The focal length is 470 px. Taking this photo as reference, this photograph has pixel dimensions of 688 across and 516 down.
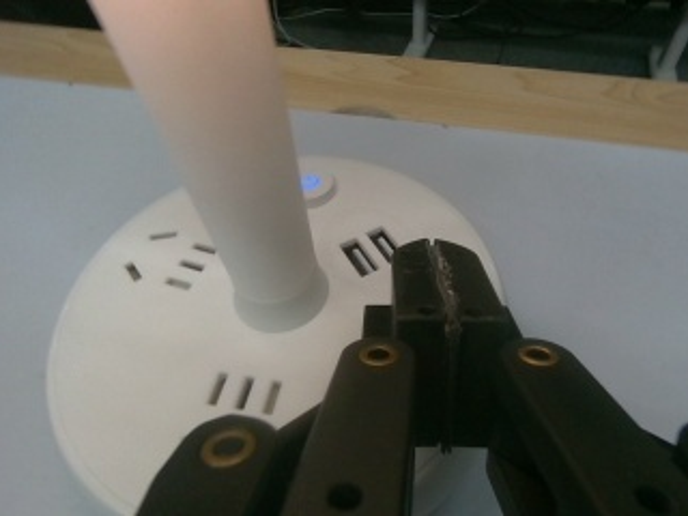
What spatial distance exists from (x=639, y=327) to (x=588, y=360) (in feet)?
0.07

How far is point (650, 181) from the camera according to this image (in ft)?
0.60

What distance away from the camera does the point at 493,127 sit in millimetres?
247

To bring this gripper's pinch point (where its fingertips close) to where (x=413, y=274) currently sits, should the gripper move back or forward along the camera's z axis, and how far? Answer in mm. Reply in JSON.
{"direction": "back", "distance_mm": 23}

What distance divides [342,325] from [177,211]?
0.07 metres

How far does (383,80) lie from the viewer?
28.2 cm

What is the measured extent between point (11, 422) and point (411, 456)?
13.7cm

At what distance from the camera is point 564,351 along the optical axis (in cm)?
6.9

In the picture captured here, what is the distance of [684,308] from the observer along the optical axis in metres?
0.14

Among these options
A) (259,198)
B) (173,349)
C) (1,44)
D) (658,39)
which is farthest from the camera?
(658,39)

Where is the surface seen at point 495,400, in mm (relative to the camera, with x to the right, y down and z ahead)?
(25, 23, 75)

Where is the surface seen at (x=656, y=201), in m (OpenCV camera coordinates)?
(0.125, -0.023, 0.175)

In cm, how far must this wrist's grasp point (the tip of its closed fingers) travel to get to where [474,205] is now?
8.2

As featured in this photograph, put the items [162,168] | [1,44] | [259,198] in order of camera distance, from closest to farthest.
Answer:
[259,198] → [162,168] → [1,44]

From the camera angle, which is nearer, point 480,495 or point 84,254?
point 480,495

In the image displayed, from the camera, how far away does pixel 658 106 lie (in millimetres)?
252

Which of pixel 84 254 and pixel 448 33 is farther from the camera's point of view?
pixel 448 33

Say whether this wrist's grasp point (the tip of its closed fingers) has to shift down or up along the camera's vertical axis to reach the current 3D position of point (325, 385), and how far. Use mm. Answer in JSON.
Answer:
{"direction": "down", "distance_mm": 23}

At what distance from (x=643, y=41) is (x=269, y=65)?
6.122 ft

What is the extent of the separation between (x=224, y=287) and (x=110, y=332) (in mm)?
29

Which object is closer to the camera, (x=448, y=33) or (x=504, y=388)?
(x=504, y=388)

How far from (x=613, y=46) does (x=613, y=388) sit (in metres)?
1.74

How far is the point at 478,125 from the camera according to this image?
24.8cm

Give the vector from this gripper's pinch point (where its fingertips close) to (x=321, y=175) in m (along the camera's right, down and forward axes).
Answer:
(-0.025, -0.033, 0.039)

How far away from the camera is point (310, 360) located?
0.11 meters

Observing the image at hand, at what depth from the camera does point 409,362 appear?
6.8 centimetres

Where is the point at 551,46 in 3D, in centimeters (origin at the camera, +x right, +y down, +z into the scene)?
(69.2, -70.7, 149.8)
